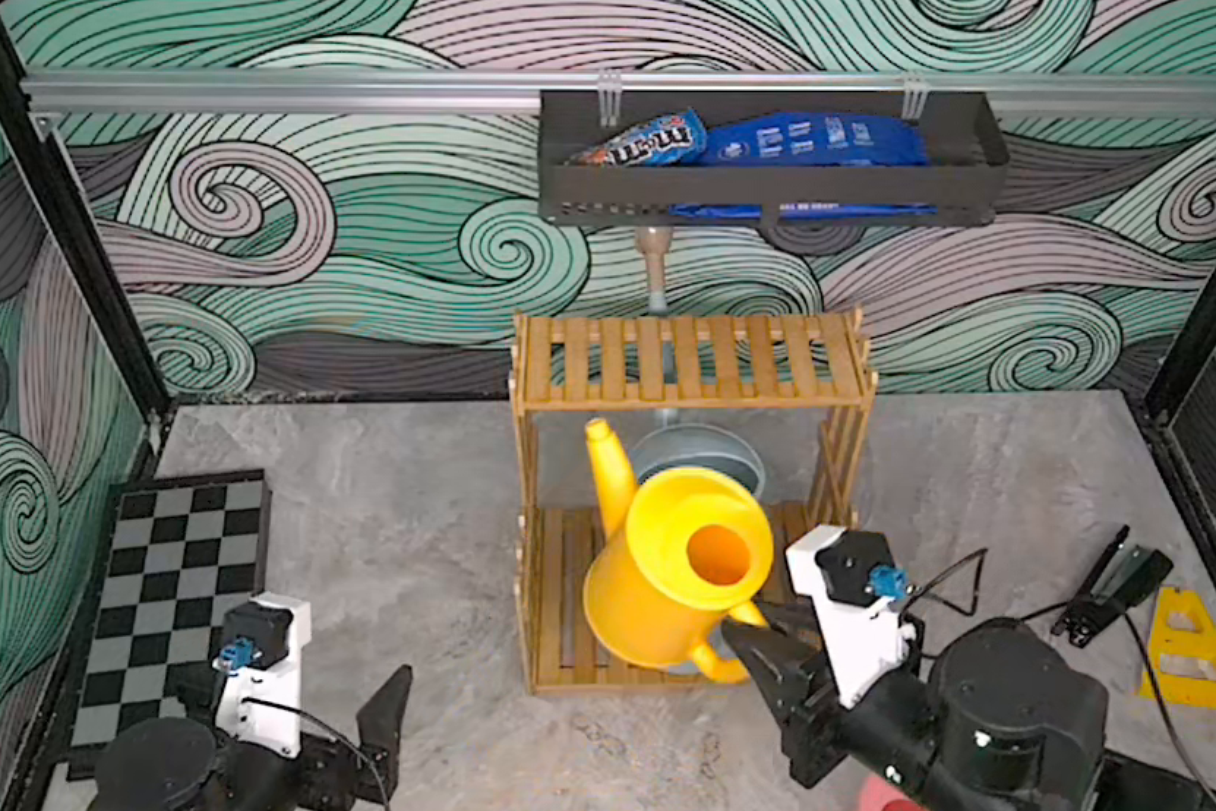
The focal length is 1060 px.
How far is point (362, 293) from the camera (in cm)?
118.8
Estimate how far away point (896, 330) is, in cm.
121.1
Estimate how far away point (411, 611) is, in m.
1.059
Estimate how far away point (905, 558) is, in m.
1.087
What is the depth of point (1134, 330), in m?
1.203
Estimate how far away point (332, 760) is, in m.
0.628
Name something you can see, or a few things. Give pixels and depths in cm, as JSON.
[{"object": "black stapler", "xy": [1133, 573], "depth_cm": 105.0}, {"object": "blue snack packet", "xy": [896, 139], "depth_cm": 94.2}]
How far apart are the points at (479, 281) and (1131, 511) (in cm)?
74.6
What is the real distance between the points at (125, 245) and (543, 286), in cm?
44.4
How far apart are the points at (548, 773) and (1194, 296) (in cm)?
86.2
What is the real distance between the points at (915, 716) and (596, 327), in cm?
46.9
